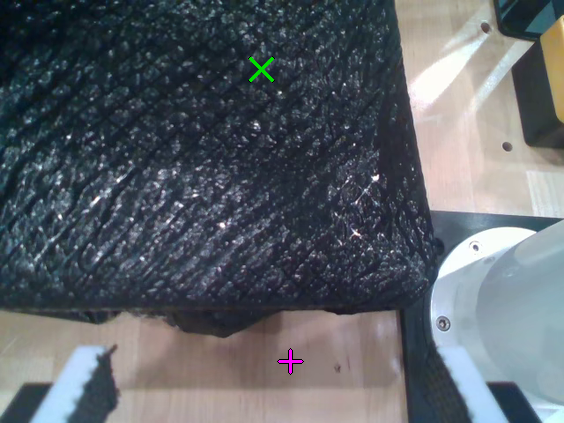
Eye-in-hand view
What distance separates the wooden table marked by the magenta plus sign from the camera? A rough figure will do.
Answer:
Approx. 305mm
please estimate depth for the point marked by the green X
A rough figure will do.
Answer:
Approx. 252mm
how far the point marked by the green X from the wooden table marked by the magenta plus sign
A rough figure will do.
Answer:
Approx. 160mm
